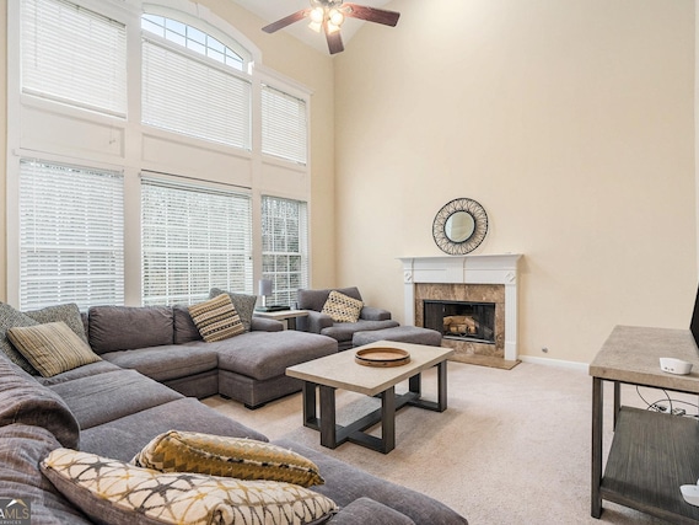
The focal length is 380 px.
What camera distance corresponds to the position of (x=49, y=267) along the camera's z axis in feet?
11.2

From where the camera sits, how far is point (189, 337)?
379 cm

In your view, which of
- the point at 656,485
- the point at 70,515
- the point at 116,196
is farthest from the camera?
the point at 116,196

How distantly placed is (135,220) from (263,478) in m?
3.77

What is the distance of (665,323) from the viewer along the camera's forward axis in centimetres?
373

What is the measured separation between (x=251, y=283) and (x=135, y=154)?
203 centimetres

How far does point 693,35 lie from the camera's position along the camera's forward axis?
11.6 feet

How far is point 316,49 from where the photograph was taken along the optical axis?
5904 mm

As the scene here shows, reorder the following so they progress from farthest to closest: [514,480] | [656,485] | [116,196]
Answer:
[116,196]
[514,480]
[656,485]

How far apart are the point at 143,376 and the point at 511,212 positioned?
419 cm

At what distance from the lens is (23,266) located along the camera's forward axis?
326cm

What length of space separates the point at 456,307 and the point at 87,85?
4919 millimetres

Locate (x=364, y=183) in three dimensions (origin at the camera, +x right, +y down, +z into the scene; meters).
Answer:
(0.23, -1.24, 5.93)

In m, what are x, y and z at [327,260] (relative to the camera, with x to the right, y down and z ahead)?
(-0.36, -0.04, 6.14)

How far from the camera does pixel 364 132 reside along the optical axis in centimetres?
591

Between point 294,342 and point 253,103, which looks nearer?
point 294,342

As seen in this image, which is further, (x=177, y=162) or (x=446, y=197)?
(x=446, y=197)

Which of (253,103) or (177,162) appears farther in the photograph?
(253,103)

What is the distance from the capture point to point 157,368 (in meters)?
2.95

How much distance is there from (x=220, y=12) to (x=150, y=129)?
6.08 ft

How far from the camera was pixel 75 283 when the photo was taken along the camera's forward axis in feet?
11.7

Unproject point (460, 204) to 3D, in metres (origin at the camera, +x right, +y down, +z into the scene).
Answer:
(1.45, -0.76, 4.96)

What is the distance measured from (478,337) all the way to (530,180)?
2062 millimetres
